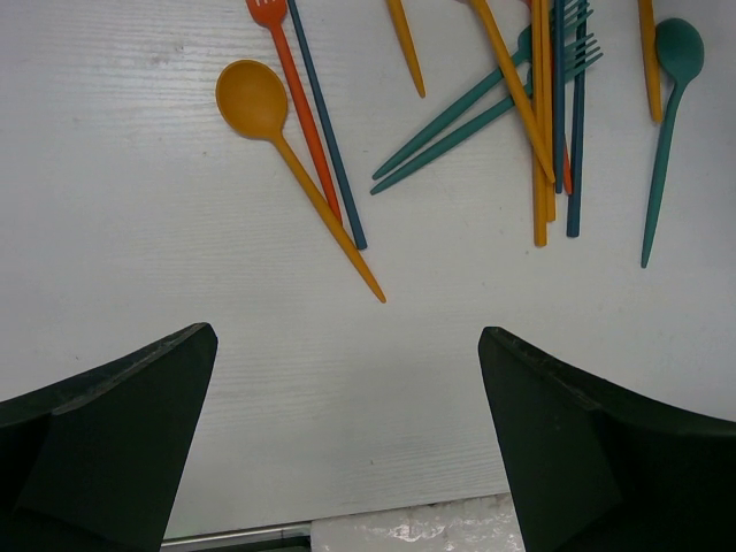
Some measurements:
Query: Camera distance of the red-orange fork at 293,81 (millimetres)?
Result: 276 mm.
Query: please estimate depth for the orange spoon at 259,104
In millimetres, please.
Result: 271 mm.
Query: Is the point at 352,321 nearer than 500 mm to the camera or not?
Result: Yes.
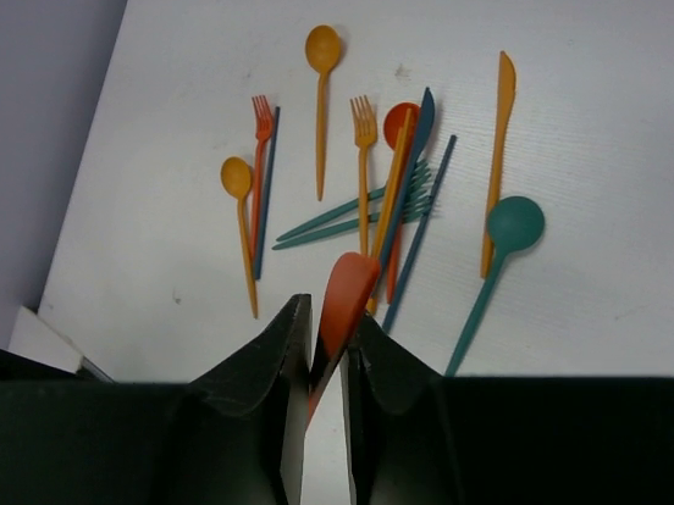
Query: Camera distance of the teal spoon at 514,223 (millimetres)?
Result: 372 mm.
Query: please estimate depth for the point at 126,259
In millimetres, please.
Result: 624 mm.
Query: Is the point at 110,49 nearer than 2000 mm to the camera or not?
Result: Yes.
